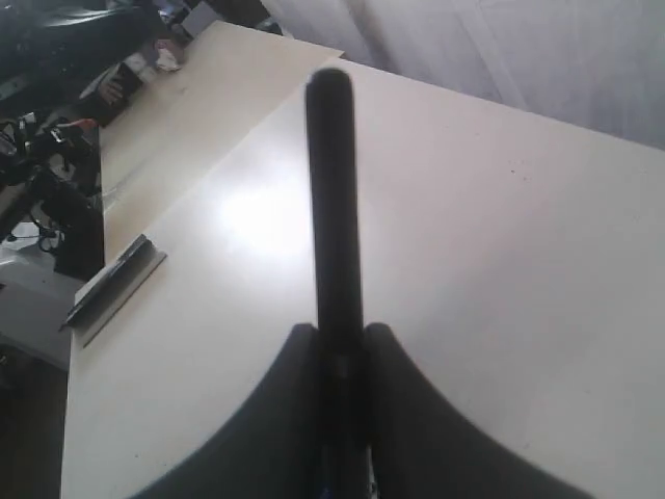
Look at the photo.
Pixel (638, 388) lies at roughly 14 inches from the camera.
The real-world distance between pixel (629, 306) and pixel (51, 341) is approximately 63 inches.
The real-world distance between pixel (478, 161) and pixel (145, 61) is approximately 85 inches.
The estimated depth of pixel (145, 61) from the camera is 94 inches.
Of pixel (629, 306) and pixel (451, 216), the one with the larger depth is pixel (451, 216).
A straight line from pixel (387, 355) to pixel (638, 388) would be 13 inches long.
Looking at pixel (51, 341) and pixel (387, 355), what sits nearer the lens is pixel (387, 355).
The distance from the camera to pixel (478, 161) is 24 inches.
